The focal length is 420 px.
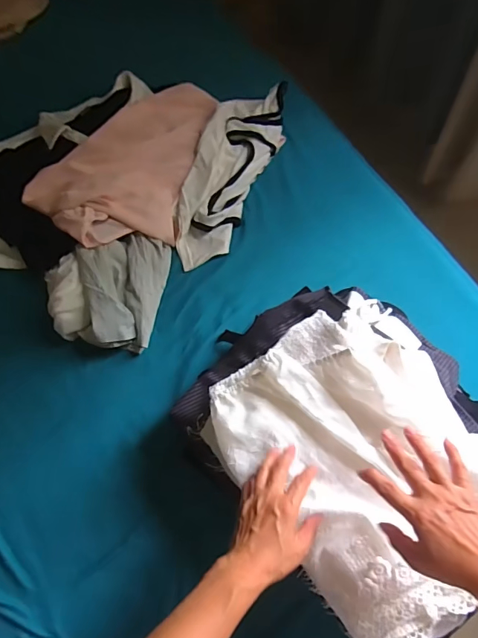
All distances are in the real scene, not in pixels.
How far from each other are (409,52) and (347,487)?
117.6 cm

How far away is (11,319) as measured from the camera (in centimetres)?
79.6

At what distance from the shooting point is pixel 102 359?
2.502ft

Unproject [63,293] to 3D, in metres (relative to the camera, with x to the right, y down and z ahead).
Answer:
(-0.293, -0.038, 0.751)

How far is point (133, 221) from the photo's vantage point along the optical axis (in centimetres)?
81.2

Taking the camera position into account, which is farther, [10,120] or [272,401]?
[10,120]

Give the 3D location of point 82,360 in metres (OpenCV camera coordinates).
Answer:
(-0.271, 0.077, 0.762)

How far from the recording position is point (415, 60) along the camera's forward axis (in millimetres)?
1174

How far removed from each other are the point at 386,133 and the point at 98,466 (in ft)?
3.98

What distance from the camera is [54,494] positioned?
0.68 meters

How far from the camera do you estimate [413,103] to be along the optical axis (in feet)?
4.04

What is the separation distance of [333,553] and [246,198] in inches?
26.06

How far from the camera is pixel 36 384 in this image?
746 mm

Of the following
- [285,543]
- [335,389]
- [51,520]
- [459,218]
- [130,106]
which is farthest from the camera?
[459,218]

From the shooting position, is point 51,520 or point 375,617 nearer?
point 375,617

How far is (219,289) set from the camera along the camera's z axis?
0.79 meters

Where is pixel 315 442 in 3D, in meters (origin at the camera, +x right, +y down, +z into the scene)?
(0.097, 0.157, 0.514)

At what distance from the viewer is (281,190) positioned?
86.2 cm

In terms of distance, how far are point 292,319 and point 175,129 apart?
0.52m

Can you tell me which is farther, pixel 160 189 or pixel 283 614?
pixel 160 189

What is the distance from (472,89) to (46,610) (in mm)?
1387

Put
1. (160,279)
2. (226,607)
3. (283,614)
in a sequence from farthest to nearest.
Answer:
1. (160,279)
2. (283,614)
3. (226,607)

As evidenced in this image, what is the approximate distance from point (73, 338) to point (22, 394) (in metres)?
0.12
